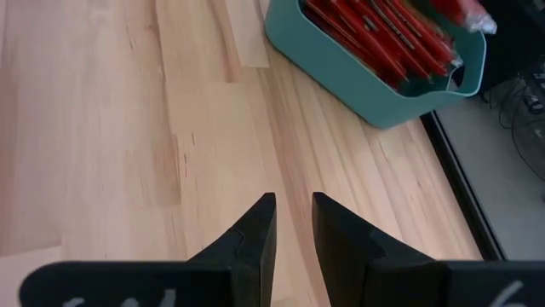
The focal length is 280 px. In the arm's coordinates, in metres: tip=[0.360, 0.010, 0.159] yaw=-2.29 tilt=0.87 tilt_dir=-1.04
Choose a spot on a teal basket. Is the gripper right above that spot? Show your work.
Teal basket: at (366, 96)
Where the gripper would land: (217, 251)
Offset right in the image ≈ 0.165 m
Offset up in the image ≈ 0.190 m
Image right, in the arm's axes = (cos(yaw), sin(yaw)) = (cos(-2.29), sin(-2.29)) = (-0.659, -0.752)
Image up, in the arm's axes = (-sin(yaw), cos(yaw)) = (0.752, -0.659)
Move = offset right × image right + offset up × image up = 0.165 × (-0.659, -0.752) + 0.190 × (0.752, -0.659) = (0.034, -0.249) m
Goal = tip + move = (0.360, 0.010) + (0.034, -0.249) = (0.394, -0.239) m
Length of the move = √(0.034² + (-0.249)²) = 0.251 m
Lined up (within 0.02 m)? 0.251 ≥ 0.02, so no
